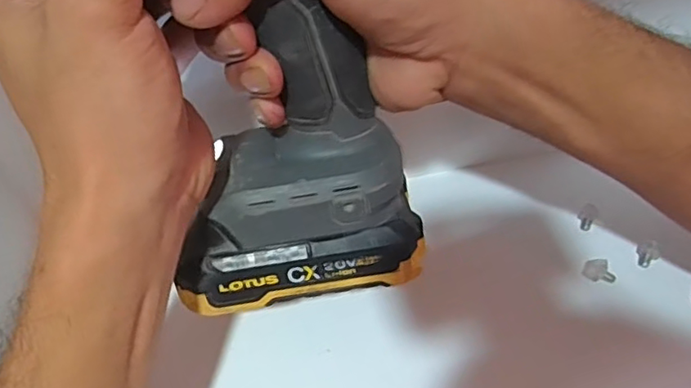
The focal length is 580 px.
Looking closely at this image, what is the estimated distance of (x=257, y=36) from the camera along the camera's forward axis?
223 millimetres

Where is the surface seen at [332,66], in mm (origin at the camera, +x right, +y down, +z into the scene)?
(-5, -51, 230)

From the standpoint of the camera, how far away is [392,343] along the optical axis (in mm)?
301

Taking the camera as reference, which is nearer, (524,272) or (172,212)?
(172,212)

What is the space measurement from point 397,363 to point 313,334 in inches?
1.92

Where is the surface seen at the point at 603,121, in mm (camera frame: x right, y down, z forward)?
(101, -29, 225)

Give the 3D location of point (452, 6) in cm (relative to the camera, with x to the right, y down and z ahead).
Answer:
(3.7, -6.6, 20.1)

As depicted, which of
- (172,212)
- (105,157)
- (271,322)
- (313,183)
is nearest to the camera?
(105,157)

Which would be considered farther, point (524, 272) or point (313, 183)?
point (524, 272)

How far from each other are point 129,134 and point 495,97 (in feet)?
0.464

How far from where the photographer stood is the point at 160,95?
183 mm

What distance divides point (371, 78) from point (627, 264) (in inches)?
7.87

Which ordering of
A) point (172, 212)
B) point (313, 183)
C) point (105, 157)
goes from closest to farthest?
point (105, 157) < point (172, 212) < point (313, 183)

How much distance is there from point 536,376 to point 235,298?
18.3cm

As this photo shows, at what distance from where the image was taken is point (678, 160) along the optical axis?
0.739 feet

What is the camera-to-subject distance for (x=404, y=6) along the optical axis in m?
0.196

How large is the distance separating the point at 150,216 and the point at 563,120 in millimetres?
163

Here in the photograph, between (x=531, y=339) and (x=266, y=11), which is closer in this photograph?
(x=266, y=11)

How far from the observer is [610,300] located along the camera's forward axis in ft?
1.052

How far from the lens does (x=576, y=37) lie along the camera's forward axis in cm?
21.2

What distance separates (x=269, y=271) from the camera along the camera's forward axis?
0.252 meters

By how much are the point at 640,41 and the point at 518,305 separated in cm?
17.2

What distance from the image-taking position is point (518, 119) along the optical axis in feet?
0.791
